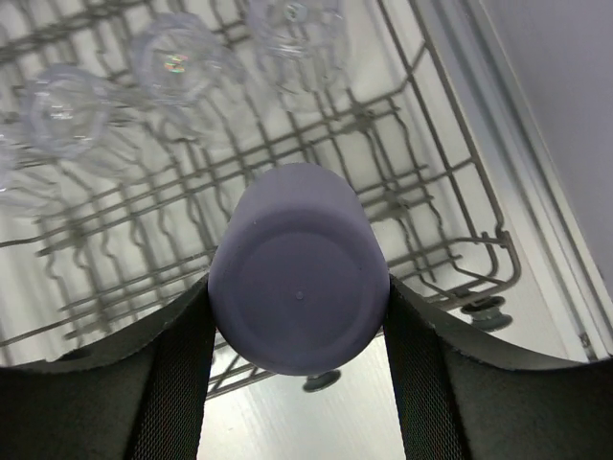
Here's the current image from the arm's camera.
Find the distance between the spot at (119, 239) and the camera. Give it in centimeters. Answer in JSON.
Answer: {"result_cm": 35.2}
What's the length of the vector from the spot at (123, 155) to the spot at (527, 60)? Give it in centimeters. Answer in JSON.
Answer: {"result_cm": 35.9}
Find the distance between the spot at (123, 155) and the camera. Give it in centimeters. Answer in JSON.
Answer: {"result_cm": 30.6}
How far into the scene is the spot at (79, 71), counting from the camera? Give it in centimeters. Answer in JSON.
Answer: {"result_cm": 25.8}
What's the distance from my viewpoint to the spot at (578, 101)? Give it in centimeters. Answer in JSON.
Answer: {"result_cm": 29.4}
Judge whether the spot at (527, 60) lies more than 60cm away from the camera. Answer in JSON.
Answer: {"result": false}
